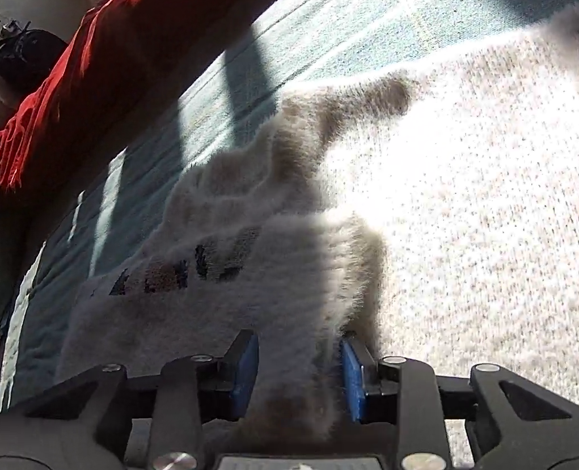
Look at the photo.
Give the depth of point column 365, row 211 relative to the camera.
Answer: It's roughly 7.4 in from the lens.
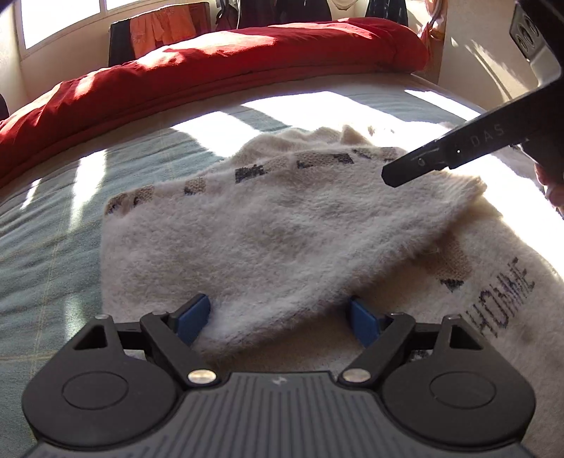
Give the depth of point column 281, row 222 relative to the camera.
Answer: It's roughly 7.4 in from the lens.
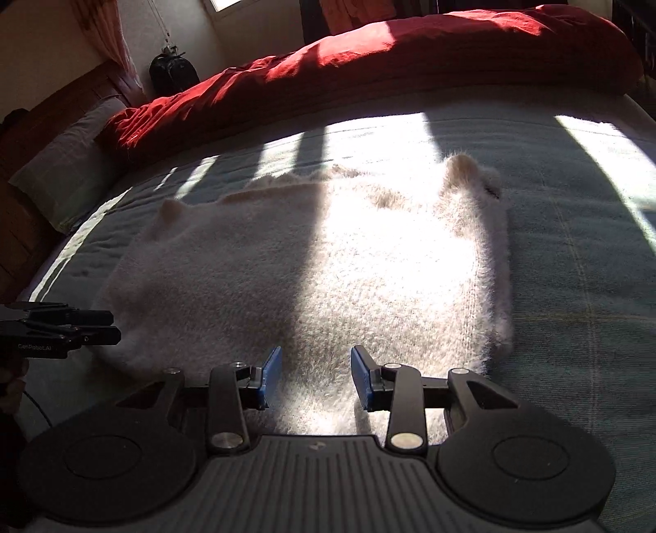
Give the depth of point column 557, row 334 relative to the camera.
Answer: It's roughly 5.9 in from the lens.
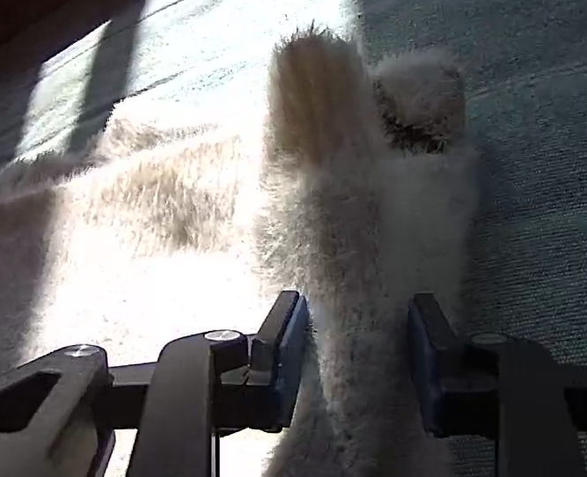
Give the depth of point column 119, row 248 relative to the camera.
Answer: It's roughly 9.8 in from the lens.
